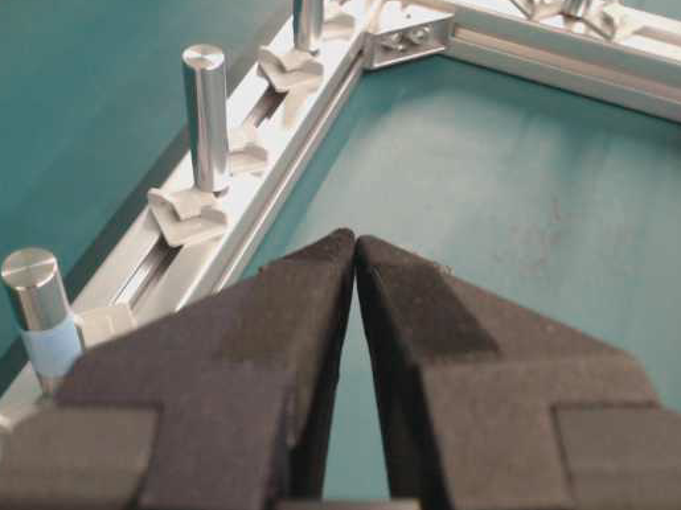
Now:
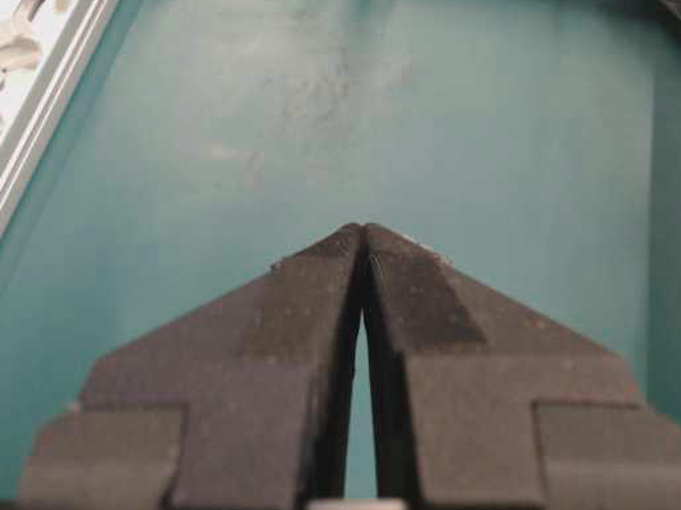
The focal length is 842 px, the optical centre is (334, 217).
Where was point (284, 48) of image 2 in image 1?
[494, 191]
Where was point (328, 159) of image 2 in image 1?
[541, 307]
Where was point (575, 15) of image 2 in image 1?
out of view
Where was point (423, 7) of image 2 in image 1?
[636, 168]
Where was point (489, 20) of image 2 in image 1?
out of view
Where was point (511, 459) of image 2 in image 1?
on the gripper
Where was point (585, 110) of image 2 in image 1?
out of view
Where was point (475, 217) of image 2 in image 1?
out of view
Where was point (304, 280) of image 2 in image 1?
on the gripper
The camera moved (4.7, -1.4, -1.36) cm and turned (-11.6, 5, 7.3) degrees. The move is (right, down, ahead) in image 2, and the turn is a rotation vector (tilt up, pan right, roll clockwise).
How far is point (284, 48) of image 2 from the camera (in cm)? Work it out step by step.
Match in image 1: (494, 191)
Lens distortion: small
Corrected for the turn = (494, 191) rotated by (11.6, -5, -7.3) degrees = (407, 3)
Parallax in x = 407 - 284 = 123 px
Pixels from centre = 407 - 334 = 73 px
Depth = (focal length × move right - pixels from centre × move ahead) / parallax = (842 × 4.7 - 73 × (-1.36)) / 123 = (3957.4 - (-99.28)) / 123 = 4056.68 / 123 = 33.0 cm
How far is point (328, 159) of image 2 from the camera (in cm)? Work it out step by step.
Match in image 1: (541, 307)
Lens distortion: small
Corrected for the turn = (541, 307) rotated by (11.6, -5, -7.3) degrees = (464, 114)
Parallax in x = 464 - 328 = 136 px
Pixels from centre = 464 - 334 = 130 px
Depth = (focal length × move right - pixels from centre × move ahead) / parallax = (842 × 4.7 - 130 × (-1.36)) / 136 = (3957.4 - (-176.8)) / 136 = 4134.2 / 136 = 30.4 cm
